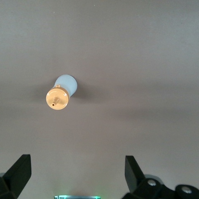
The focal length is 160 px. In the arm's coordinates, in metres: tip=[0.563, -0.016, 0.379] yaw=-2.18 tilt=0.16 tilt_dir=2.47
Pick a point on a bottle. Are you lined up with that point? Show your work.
Bottle: pixel (62, 93)
Spot straight below the gripper: (86, 86)
Gap right in the image ≈ -0.052 m
Gap up in the image ≈ 0.016 m (measured parallel to the ground, though from here the point appears below the landing spot)
Image right, in the arm's axes = (cos(yaw), sin(yaw)) = (cos(-2.18), sin(-2.18)) = (-0.572, -0.820)
Image up, in the arm's axes = (-sin(yaw), cos(yaw)) = (0.820, -0.572)
Move = gap right × image right + gap up × image up = -0.052 × (-0.572, -0.820) + 0.016 × (0.820, -0.572) = (0.043, 0.033) m
Goal = tip + move = (0.563, -0.016) + (0.043, 0.033) = (0.606, 0.017) m
Length of the move = √(0.043² + 0.033²) = 0.054 m
Lined up (within 0.02 m)? 0.054 ≥ 0.02, so no
